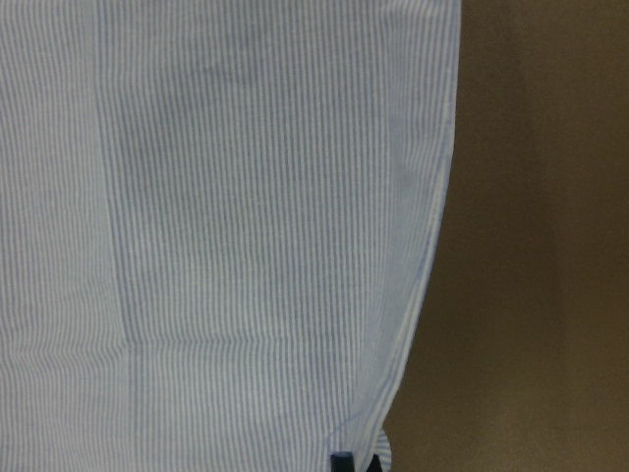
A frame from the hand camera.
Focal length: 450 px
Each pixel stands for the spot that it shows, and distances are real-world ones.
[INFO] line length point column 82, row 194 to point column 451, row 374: 0.178 metres
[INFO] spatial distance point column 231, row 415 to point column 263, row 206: 0.093 metres
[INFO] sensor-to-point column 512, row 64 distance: 0.176 metres
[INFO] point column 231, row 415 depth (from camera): 0.200 metres
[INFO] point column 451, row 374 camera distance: 0.192 metres
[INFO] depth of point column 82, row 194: 0.201 metres
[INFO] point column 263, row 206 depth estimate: 0.192 metres
